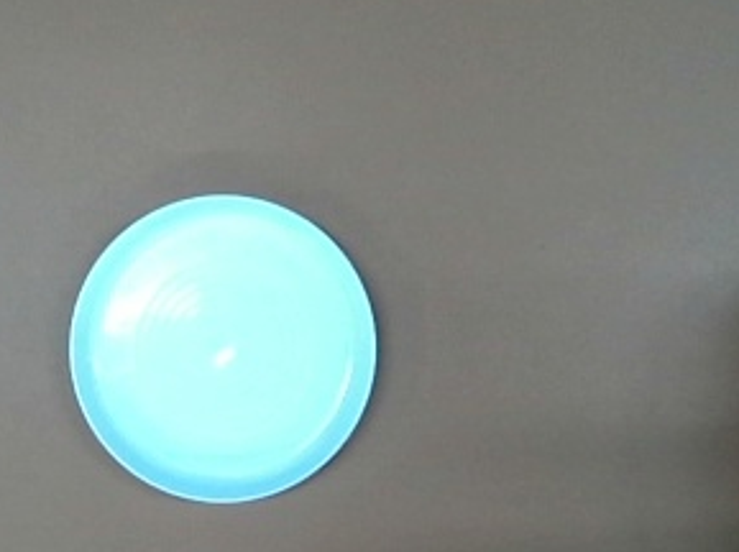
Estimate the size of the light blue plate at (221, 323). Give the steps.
Physical size ≈ 18.5 cm
Edges: (222, 198), (222, 502)
Size in pixels = 502 - 198 = 304 px
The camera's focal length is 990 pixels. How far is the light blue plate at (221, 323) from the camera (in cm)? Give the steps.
Distance from the camera = focal length × physical size / size in pixels = 990 × 18.5 / 304 = 60.2 cm
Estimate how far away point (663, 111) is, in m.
0.604
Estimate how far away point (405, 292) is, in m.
0.612
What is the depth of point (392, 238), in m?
0.612
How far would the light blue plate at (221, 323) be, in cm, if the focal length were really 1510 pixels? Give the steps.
Distance from the camera = focal length × physical size / size in pixels = 1510 × 18.5 / 304 = 91.9 cm
